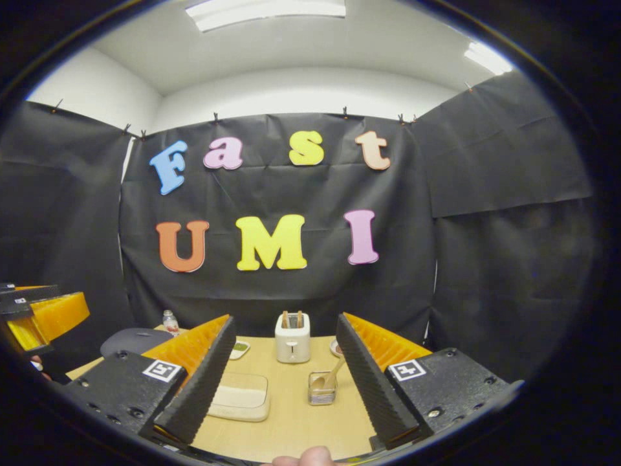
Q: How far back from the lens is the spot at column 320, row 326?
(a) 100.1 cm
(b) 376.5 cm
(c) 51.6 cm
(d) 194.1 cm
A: (a)
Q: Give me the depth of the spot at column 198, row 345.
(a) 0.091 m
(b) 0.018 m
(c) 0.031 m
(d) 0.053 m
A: (a)
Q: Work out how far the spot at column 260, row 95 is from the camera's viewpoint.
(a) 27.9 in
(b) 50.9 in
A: (b)
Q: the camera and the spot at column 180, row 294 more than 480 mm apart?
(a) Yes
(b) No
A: (a)
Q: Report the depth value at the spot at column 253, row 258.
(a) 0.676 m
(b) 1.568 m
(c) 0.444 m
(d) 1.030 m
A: (d)
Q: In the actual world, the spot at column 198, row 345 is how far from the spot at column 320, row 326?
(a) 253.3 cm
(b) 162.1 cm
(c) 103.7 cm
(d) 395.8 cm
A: (c)
